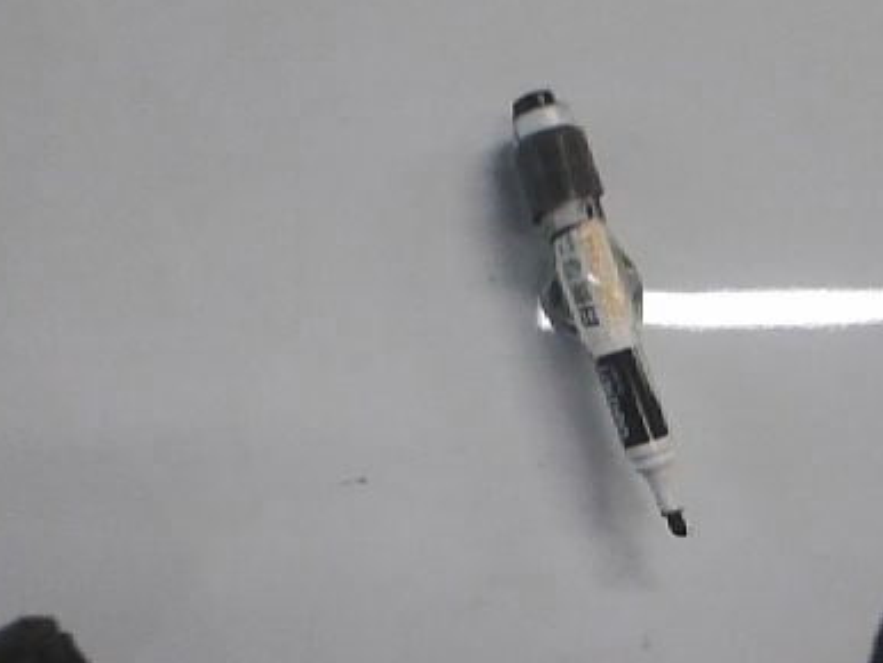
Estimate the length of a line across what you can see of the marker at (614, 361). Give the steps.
True size ≈ 13.4 cm
Edges: (525, 94), (670, 530)
Apparent size = sqrt((670 - 525)^2 + (530 - 94)^2) = 459 px
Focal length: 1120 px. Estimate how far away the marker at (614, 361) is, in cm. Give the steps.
Distance = focal length * true size / apparent size = 1120 * 13.4 / 459 = 32.7 cm
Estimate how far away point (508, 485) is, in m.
0.355
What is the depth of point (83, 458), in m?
0.352
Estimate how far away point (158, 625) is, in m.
0.355
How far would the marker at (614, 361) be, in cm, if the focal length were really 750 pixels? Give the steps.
Distance = focal length * true size / apparent size = 750 * 13.4 / 459 = 21.9 cm
